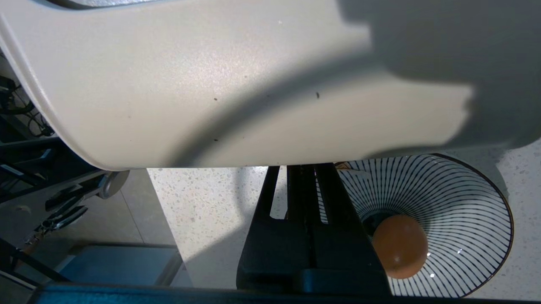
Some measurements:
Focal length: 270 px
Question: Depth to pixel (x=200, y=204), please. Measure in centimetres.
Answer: 29.2

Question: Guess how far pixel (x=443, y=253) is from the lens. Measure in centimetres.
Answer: 23.4

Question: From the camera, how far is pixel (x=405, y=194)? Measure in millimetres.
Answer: 215

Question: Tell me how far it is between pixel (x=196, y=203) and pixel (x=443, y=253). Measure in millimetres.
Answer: 237

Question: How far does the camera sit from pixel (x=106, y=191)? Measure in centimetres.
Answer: 77.6

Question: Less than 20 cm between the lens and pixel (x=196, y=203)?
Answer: No

